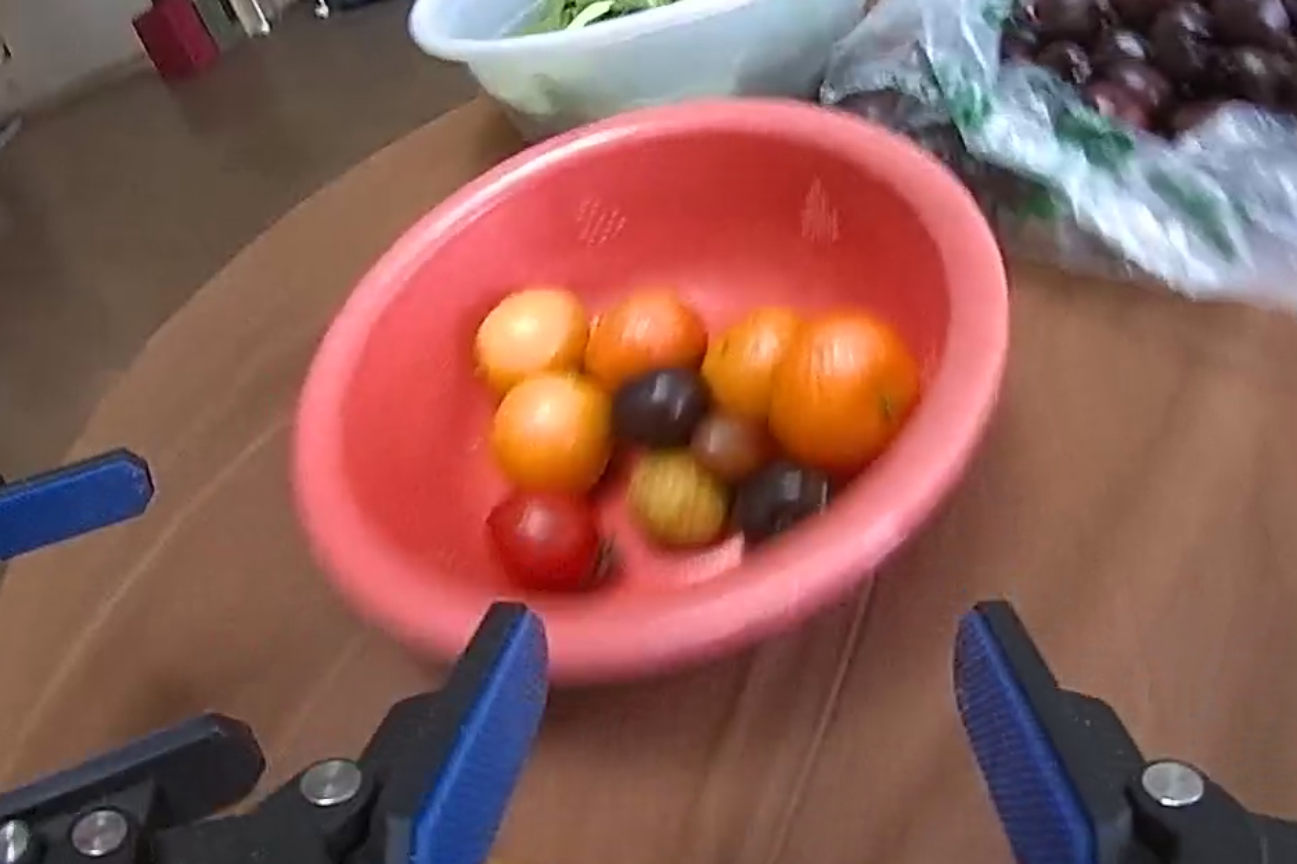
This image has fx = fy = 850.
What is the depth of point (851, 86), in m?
0.30
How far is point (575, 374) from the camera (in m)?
0.26
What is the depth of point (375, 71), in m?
1.81
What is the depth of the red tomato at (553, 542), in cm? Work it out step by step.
Real size ≈ 2.9 cm
Edge pixels: (493, 542), (601, 542)
Size in pixels = 601 - 493 = 108 px
Depth = focal length · real size / size in pixels = 850 · 2.9 / 108 = 22.8 cm
